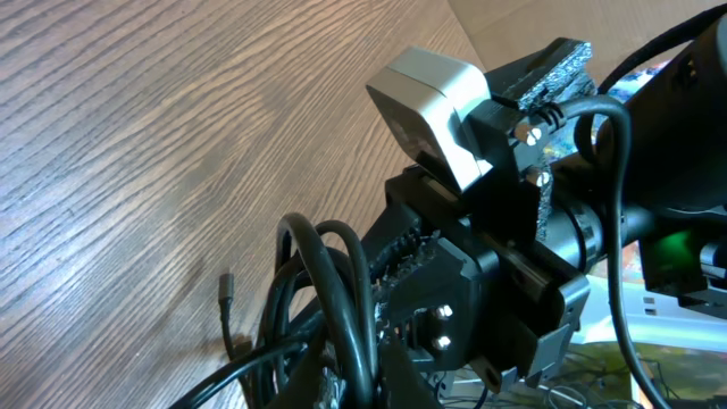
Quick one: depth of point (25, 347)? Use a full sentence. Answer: Along the camera's viewing axis, point (25, 347) is 21.6 cm out.
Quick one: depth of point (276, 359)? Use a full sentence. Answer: Along the camera's viewing axis, point (276, 359) is 14.0 cm out.
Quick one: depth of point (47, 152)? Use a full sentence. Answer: Along the camera's viewing axis, point (47, 152) is 24.1 cm out.
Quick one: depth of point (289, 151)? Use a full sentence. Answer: Along the camera's viewing axis, point (289, 151) is 38.2 cm out.
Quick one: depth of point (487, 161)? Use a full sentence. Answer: Along the camera's viewing axis, point (487, 161) is 12.6 cm out.
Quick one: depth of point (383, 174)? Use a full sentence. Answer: Along the camera's viewing axis, point (383, 174) is 48.3 cm out.
